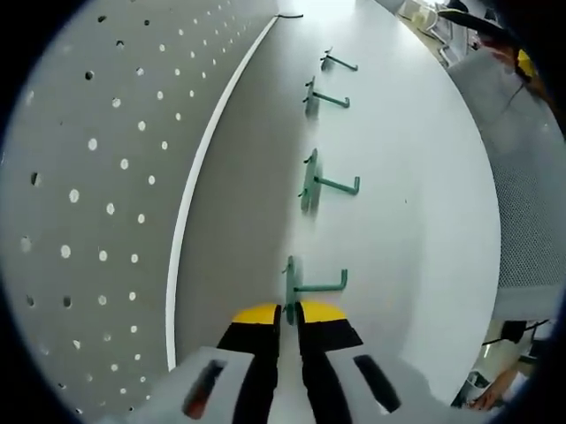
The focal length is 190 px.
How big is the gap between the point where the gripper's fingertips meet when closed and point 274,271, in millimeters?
13

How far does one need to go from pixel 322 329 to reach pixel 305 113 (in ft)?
0.551

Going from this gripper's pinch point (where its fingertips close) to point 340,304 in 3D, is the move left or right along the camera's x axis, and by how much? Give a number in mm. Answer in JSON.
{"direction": "right", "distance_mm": 42}

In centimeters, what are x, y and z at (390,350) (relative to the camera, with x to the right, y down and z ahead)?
(8.6, 11.1, 10.6)

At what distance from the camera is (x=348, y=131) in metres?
0.148

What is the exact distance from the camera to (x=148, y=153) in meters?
0.089

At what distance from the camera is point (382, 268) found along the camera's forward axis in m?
0.122

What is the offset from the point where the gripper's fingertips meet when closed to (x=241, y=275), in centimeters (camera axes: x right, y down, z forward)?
(-3.0, -0.7, 0.5)

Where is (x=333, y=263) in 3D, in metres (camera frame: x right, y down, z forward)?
(0.034, 0.034, 0.126)

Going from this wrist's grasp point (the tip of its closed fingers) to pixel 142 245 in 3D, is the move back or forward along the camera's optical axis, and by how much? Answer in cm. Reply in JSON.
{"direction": "back", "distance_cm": 2.9}

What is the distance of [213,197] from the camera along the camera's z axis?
14.4 cm

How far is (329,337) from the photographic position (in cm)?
6.3

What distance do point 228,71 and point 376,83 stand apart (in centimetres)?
17.0

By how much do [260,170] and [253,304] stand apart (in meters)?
0.103

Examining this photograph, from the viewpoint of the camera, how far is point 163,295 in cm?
11.5

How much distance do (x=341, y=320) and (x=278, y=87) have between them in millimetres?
211

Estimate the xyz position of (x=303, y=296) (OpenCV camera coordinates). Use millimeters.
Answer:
(13, 57, 123)

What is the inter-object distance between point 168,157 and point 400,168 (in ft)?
0.607

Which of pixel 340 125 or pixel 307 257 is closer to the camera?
pixel 307 257

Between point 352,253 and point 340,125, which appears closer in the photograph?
point 352,253

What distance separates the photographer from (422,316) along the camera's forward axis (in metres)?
0.109

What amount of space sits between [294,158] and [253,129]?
50 millimetres

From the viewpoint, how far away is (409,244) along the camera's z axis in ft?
0.406

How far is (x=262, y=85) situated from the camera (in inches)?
6.64
